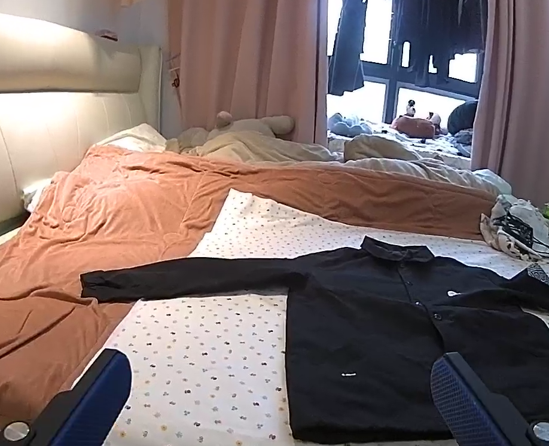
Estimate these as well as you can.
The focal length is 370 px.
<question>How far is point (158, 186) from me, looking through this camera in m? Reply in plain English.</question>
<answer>Roughly 1.021 metres from the viewpoint.</answer>
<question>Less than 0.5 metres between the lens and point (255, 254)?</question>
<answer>no</answer>
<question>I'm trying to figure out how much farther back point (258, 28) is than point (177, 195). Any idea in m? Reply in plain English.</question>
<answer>by 0.676 metres</answer>
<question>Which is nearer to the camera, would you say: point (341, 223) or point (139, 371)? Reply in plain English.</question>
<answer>It's point (139, 371).</answer>
